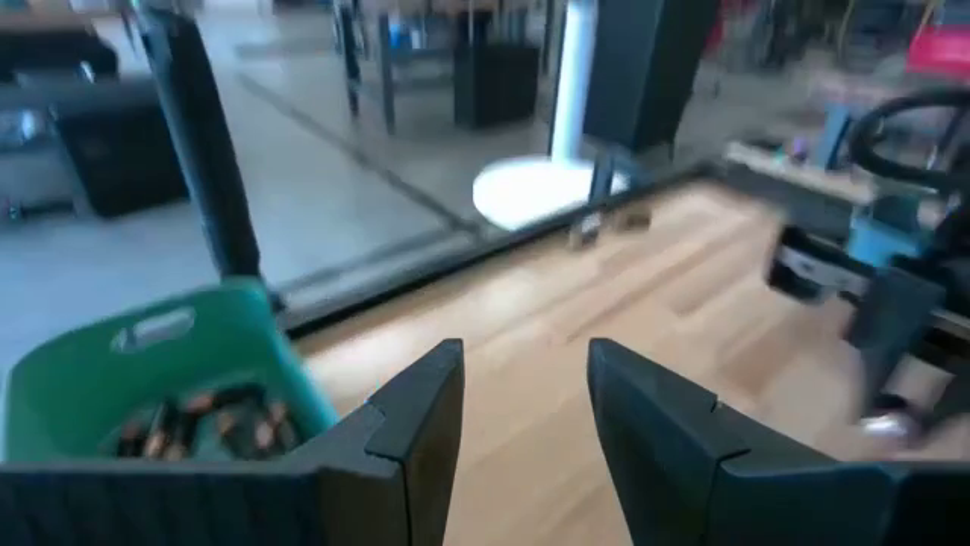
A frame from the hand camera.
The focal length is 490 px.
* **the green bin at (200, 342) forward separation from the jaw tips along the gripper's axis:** 21.8 cm
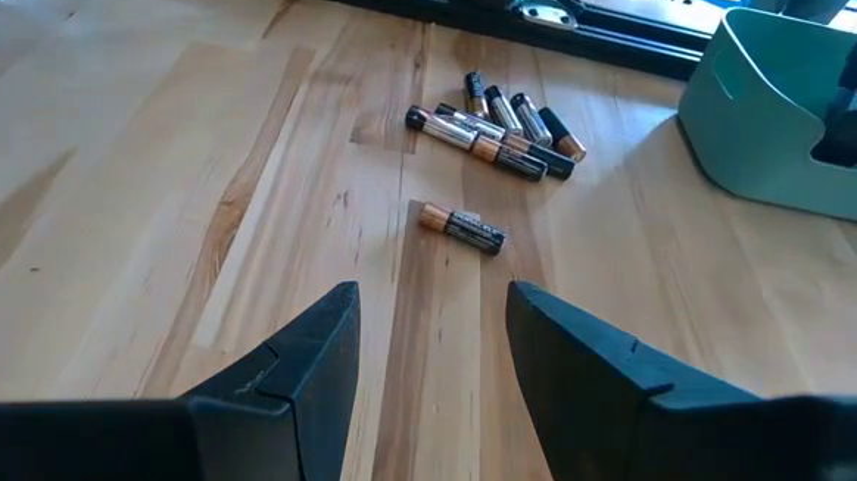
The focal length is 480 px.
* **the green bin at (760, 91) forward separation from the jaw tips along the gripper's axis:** 21.4 cm
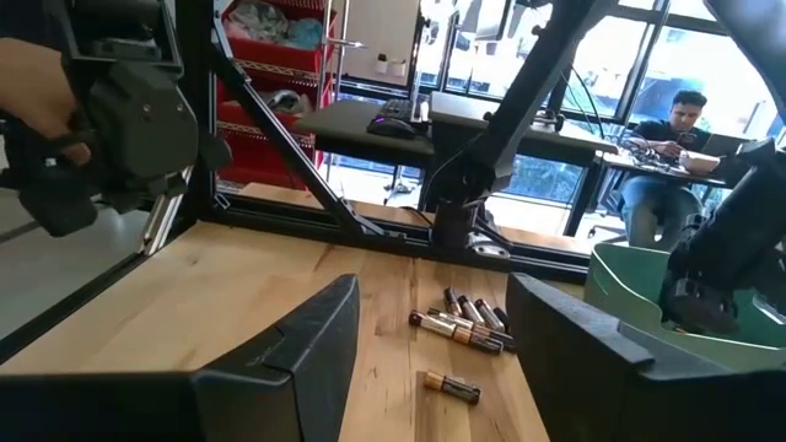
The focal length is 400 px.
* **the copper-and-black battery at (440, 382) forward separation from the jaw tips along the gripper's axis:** 17.7 cm
